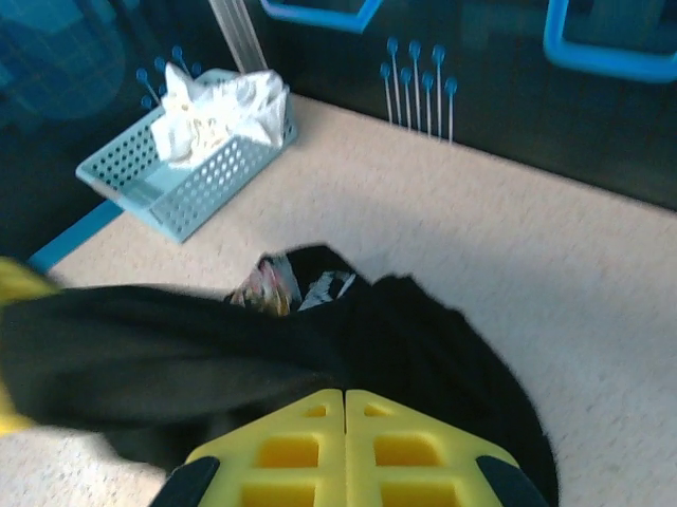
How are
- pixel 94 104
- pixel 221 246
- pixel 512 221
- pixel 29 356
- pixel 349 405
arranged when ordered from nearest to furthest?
pixel 349 405, pixel 29 356, pixel 512 221, pixel 221 246, pixel 94 104

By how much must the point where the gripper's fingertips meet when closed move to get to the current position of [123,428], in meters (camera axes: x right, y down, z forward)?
(-0.076, 0.024, 0.048)

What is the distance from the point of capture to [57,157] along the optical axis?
0.641 m

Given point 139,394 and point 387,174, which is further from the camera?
point 387,174

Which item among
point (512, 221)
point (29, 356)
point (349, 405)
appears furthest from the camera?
point (512, 221)

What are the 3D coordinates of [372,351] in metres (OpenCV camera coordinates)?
(0.030, 0.086, 0.379)

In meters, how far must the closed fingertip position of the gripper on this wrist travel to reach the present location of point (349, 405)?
0.013

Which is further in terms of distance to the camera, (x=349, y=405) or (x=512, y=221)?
(x=512, y=221)

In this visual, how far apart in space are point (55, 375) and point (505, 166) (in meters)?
0.538

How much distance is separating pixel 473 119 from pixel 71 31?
57.8 cm

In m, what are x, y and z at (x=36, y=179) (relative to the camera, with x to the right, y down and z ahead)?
(-0.468, -0.122, 0.631)

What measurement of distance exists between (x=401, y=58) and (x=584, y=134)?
9.97 inches

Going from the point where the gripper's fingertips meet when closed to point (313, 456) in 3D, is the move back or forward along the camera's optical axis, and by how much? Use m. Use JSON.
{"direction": "back", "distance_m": 0.022}

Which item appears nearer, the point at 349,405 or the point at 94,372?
the point at 349,405

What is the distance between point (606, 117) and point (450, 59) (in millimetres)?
192

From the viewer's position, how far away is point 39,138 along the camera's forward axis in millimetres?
613

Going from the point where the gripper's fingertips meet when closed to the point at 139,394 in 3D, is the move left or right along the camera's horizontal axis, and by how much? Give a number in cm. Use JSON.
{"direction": "left", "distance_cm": 6.8}

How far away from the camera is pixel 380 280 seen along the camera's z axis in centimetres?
44.6

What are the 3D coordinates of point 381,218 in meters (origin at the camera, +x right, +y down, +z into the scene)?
(0.053, -0.051, 0.536)

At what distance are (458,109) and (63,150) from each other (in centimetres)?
59.9

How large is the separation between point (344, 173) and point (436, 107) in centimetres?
15.8

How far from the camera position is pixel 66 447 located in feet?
1.431

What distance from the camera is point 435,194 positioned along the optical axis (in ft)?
1.773

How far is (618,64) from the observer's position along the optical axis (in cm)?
38.8

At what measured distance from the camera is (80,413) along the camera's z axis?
136mm

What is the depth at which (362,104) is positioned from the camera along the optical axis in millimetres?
679

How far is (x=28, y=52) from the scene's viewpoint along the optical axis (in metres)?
0.562
